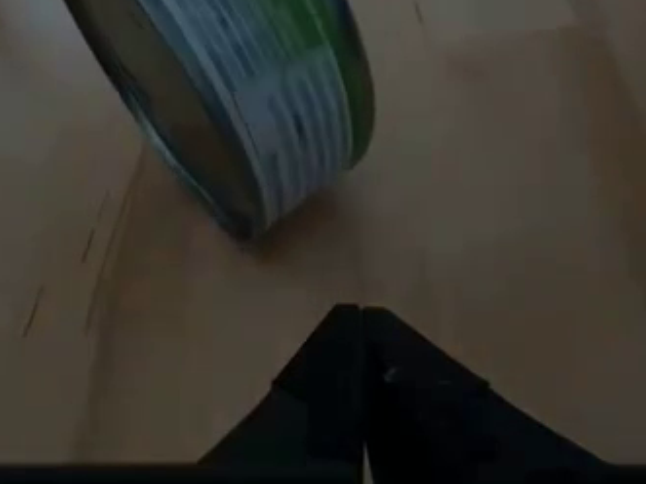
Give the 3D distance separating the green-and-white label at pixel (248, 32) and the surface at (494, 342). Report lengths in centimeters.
8.1
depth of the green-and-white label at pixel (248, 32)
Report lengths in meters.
0.109
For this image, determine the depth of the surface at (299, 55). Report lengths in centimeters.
11.4
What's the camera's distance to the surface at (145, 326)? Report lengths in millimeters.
156
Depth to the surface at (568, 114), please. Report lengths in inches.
6.7
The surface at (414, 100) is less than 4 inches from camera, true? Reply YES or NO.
NO
